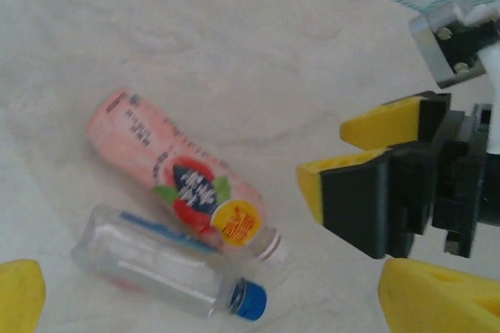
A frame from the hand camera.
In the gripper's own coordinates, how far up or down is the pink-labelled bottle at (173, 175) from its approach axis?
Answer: It's 3.0 in down in the gripper's frame.
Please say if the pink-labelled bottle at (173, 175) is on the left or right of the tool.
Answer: For the pink-labelled bottle at (173, 175), it's left.
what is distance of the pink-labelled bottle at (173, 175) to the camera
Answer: Maybe 11.4 in.
